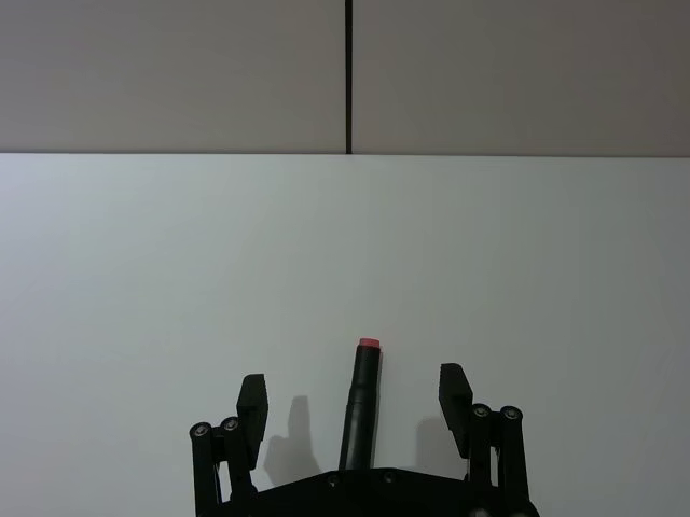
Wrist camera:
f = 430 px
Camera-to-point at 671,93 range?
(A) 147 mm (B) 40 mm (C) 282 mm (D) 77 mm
C
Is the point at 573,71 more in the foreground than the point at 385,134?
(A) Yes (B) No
A
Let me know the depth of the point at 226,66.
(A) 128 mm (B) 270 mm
B
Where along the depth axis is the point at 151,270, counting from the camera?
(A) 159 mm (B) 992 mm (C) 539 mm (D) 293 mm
D
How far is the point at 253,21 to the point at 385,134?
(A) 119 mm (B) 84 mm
A
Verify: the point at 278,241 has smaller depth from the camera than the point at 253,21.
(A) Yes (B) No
B
